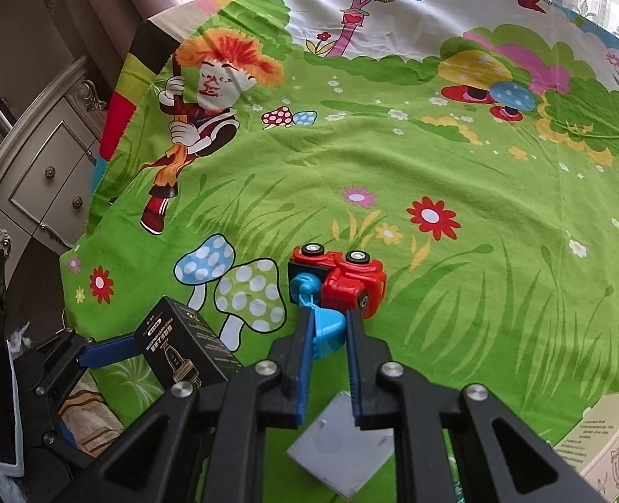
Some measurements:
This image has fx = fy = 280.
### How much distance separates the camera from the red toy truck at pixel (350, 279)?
14.0 cm

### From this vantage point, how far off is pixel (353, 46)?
27.7 cm

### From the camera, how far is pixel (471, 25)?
21.6 cm

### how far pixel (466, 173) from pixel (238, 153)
20.8 cm

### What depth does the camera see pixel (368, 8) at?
26.2 cm

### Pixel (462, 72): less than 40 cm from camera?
Yes

